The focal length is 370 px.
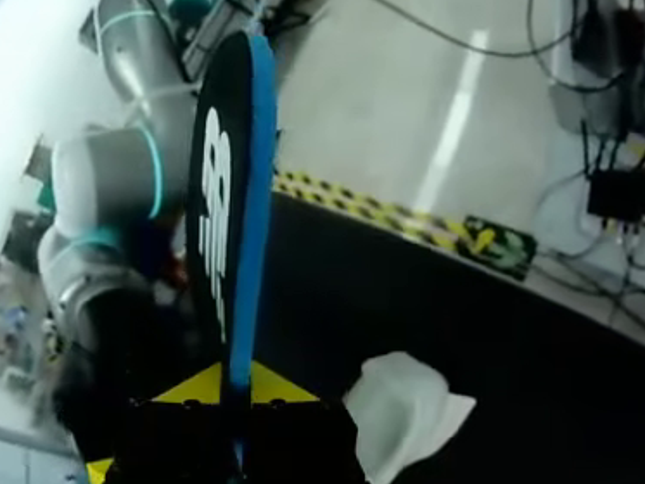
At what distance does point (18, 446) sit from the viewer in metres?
1.978

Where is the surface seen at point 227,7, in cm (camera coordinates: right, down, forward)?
(-72.8, -205.0, 264.1)

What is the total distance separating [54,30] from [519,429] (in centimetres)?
322.8

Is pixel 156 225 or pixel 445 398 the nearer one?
pixel 445 398

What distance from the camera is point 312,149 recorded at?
2033 mm

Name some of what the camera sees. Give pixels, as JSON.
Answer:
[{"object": "insole", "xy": [232, 180]}]

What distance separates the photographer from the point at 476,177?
4.036 ft

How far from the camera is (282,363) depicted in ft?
1.662

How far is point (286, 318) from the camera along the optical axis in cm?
53.8

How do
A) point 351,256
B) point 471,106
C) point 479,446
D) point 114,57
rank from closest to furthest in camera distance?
point 479,446, point 114,57, point 351,256, point 471,106

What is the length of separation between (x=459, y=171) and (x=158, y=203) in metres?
1.207

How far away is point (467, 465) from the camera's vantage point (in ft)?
0.915

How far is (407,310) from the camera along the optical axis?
0.402 metres

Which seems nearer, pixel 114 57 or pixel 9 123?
pixel 114 57

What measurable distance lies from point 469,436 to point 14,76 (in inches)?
125.64

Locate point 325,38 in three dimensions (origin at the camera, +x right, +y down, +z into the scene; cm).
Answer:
(8.8, -143.7, 233.7)

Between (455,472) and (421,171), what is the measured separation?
1279 millimetres

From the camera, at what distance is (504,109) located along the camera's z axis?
1.206 metres
